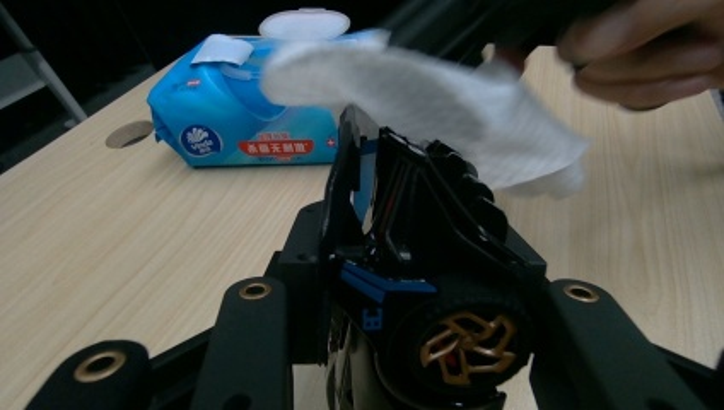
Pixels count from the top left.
Between the small black toy car at (410, 231) and the surface at (630, 299), the distance is 0.183 m.
Out of the surface at (216, 62) and the small black toy car at (410, 231), closest to the camera is the small black toy car at (410, 231).
When the surface at (23, 45) and the surface at (630, 299) are compared by camera distance, the farther is the surface at (23, 45).
Between the surface at (648, 26) and the surface at (349, 192), the greater distance from the camera belongs to the surface at (648, 26).
In this photo, of the surface at (663, 339) and the surface at (451, 117), the one closer to the camera is the surface at (451, 117).
